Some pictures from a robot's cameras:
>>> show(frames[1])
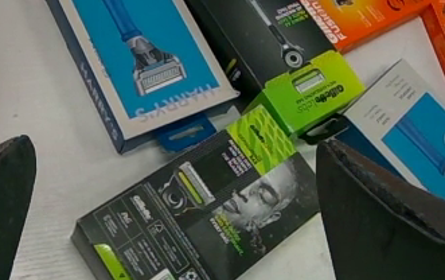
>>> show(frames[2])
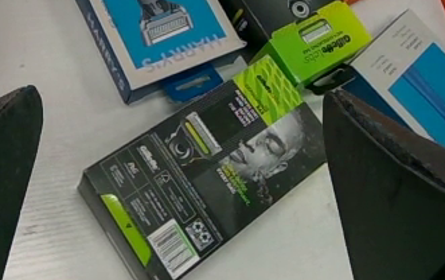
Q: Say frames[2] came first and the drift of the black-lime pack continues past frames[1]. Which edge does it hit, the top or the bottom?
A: the bottom
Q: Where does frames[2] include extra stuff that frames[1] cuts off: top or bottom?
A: bottom
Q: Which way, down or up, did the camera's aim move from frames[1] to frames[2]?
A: down
